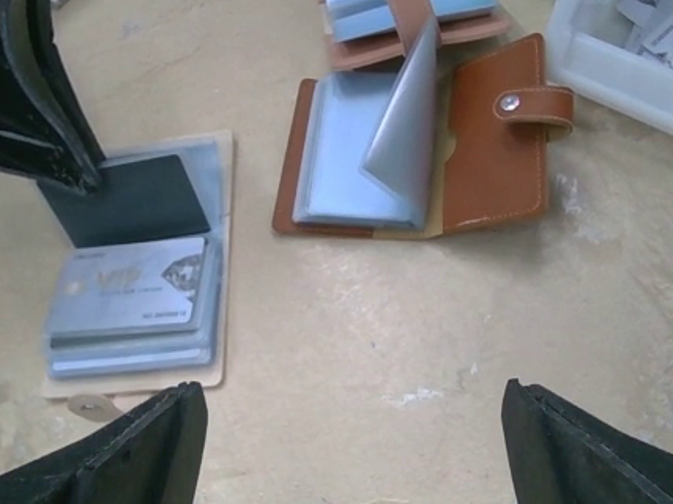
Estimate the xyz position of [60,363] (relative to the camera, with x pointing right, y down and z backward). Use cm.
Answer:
(-14.9, 6.0, -37.6)

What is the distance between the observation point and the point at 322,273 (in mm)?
379

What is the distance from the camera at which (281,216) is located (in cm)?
39.3

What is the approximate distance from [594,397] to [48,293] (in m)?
0.313

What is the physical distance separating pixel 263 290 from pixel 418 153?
113 mm

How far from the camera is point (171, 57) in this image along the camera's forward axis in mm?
473

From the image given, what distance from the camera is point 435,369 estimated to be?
1.123 feet

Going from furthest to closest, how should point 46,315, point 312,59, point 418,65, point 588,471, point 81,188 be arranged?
point 312,59
point 46,315
point 81,188
point 418,65
point 588,471

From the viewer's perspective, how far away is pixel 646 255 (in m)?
0.341

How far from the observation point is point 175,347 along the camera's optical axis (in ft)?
1.176

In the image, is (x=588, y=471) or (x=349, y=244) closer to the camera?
(x=588, y=471)

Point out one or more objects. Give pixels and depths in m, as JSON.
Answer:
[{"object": "dark grey card", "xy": [142, 196], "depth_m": 0.385}]

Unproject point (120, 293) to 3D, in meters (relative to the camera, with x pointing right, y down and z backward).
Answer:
(-0.118, 0.023, -0.380)

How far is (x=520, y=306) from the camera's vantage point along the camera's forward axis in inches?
13.61

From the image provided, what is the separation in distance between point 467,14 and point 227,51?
0.167 m

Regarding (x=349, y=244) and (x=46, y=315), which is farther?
(x=46, y=315)

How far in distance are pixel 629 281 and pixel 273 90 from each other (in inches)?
9.63

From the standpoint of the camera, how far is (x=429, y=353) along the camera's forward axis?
34.7 centimetres
